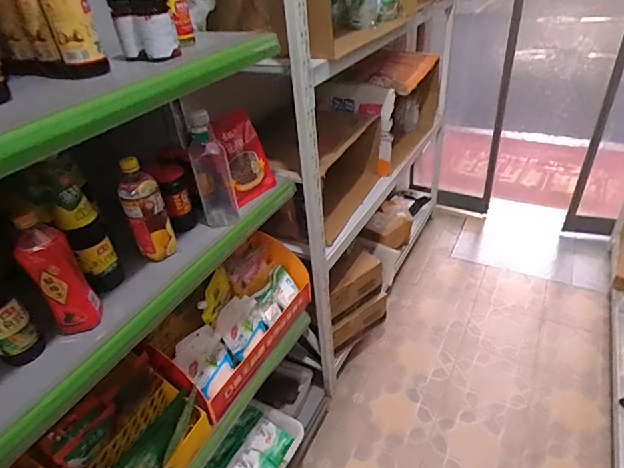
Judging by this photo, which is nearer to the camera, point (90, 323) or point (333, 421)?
point (90, 323)

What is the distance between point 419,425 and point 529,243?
4.085ft

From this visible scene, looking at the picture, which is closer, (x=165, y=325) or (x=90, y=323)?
(x=90, y=323)

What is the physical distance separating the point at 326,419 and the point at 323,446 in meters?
0.092

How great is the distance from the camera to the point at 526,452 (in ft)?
4.518

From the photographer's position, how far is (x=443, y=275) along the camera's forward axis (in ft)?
6.719

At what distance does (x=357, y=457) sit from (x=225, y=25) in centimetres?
135.9

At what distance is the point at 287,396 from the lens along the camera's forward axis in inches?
54.57

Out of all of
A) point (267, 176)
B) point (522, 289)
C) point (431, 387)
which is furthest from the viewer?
point (522, 289)

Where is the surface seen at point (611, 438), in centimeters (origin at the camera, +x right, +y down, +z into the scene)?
(96.0, 65.5, 135.6)

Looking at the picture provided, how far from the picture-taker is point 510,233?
7.557 ft

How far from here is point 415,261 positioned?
2106 millimetres

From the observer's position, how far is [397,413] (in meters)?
1.535

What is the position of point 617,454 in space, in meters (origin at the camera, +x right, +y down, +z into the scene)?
(0.942, 0.681, 1.307)

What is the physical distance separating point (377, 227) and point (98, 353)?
138.8cm

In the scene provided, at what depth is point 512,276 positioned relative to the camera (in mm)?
2028

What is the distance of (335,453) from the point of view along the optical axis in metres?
1.423

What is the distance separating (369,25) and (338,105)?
15.73 inches

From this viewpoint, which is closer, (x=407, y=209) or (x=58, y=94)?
(x=58, y=94)

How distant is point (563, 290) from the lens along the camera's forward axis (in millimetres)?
1947

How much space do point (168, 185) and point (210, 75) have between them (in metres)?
0.247

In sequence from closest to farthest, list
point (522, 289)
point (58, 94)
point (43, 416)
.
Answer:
point (43, 416), point (58, 94), point (522, 289)

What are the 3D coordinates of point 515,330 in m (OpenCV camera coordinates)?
(0.848, 0.402, 1.768)
